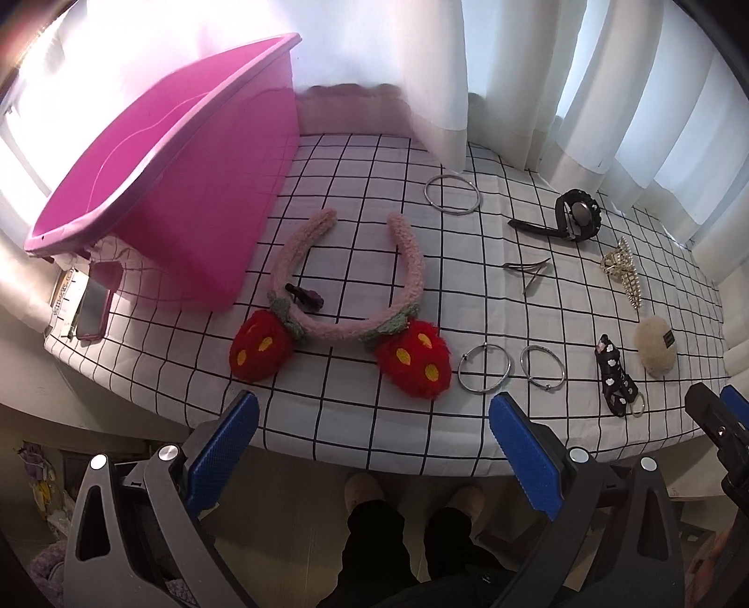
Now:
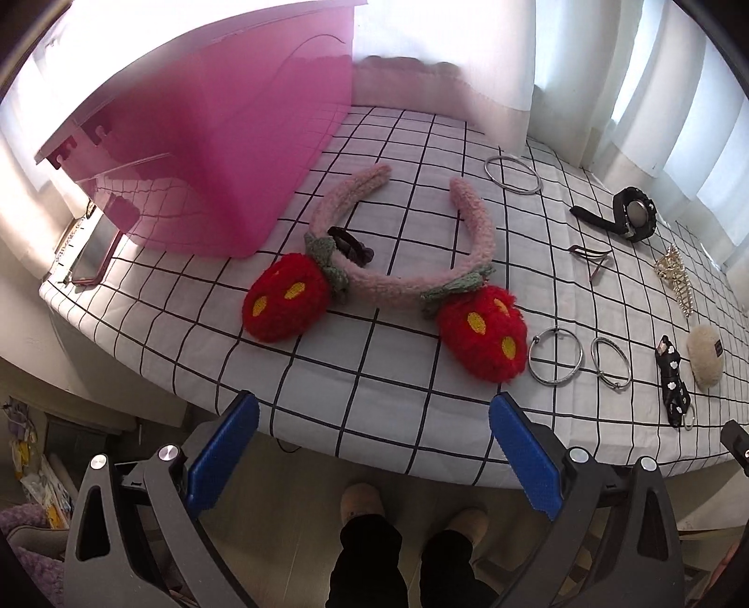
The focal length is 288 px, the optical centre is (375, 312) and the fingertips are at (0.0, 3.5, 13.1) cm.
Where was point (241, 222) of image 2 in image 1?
[216, 287]
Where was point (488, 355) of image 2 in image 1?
[414, 380]
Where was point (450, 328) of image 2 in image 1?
[385, 361]
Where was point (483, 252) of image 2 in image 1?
[411, 293]
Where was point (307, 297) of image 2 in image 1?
[275, 348]
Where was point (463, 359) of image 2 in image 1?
[397, 383]
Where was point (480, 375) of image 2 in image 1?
[412, 394]
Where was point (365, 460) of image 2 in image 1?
[335, 461]
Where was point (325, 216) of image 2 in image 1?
[282, 272]
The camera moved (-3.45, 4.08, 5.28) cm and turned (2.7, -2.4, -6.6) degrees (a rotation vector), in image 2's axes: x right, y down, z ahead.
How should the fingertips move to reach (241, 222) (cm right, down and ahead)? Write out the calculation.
Same point in image 1: (216, 287)
Lens distortion: too large to triangulate
Depth by eye ~ 19.4 cm
Right of the camera ~ -10.1 cm
Down from the camera ~ -6.8 cm
Offset = (right, down, depth) - fingertips = (-10.1, -6.8, 19.4) - (0.0, 3.5, 13.1) = (-10.1, -10.3, 6.3) cm
Between the fingers? no
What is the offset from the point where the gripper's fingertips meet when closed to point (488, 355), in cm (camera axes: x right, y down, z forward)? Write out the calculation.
Same point in image 1: (414, 380)
Lens distortion: too large to triangulate
Depth by eye ~ 15.9 cm
Right of the camera ~ 6.6 cm
Down from the camera ~ 2.5 cm
Offset = (right, down, depth) - fingertips = (6.6, 2.5, 15.9) - (0.0, 3.5, 13.1) = (6.6, -1.0, 2.8) cm
Between the fingers? no
